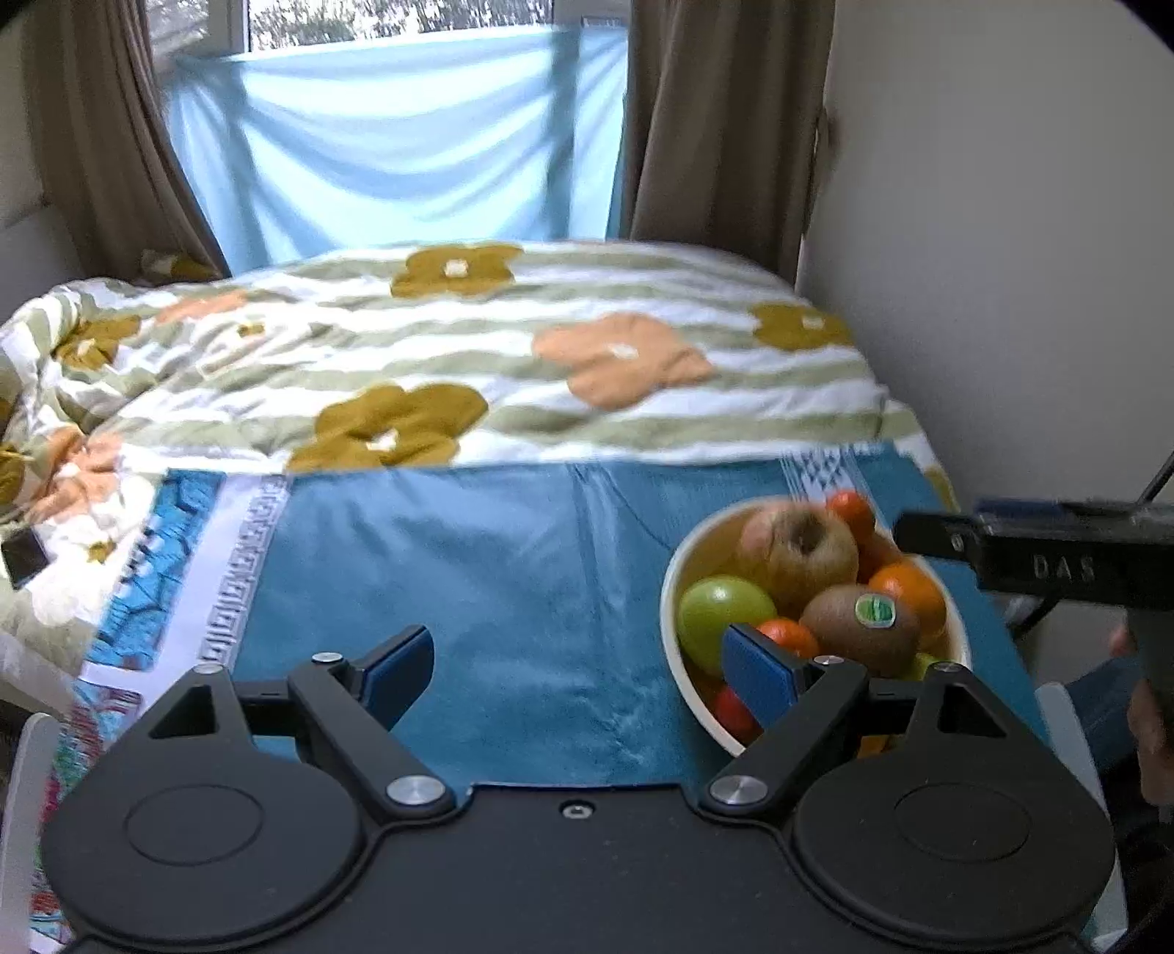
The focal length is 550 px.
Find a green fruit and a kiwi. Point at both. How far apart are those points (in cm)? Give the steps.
Green fruit: pixel (715, 604), depth: about 27.3 cm
Kiwi: pixel (862, 624), depth: about 23.7 cm
Difference across the image: about 6.8 cm
Depth difference = 27.3 - 23.7 = 3.6 cm
Distance = sqrt(difference across the image^2 + depth difference^2) = sqrt(6.8^2 + 3.6^2) = 7.7 cm
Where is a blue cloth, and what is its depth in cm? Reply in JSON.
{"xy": [467, 133], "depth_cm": 122.2}
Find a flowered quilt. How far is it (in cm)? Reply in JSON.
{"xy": [438, 356], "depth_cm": 85.6}
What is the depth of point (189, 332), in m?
0.872
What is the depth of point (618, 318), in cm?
96.4
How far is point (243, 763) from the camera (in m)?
0.059
